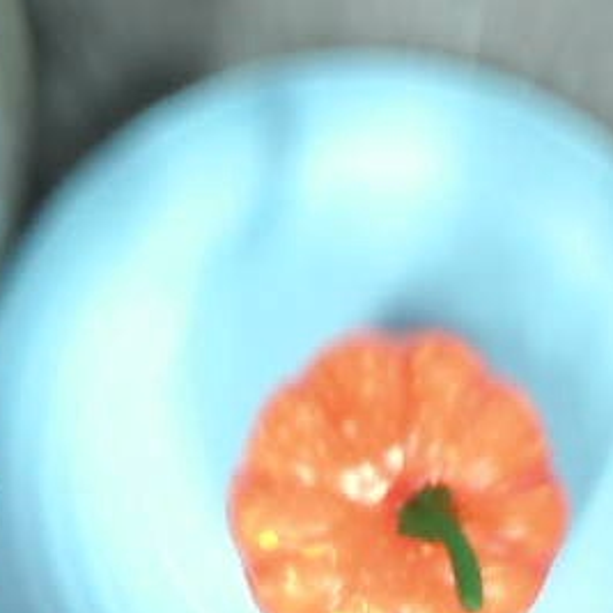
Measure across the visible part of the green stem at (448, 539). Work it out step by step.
Real size ≈ 2.2 cm
Opposite edges: (412, 496), (480, 577)
Size in pixels = √((480 - 412)² + (577 - 496)²) = 106 px
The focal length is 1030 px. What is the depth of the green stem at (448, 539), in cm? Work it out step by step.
Distance = focal length × real size / size in pixels = 1030 × 2.2 / 106 = 21.4 cm
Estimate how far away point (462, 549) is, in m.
0.21
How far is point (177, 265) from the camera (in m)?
0.28
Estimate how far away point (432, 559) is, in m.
0.22
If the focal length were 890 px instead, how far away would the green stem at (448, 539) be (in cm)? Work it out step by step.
Distance = focal length × real size / size in pixels = 890 × 2.2 / 106 = 18.5 cm
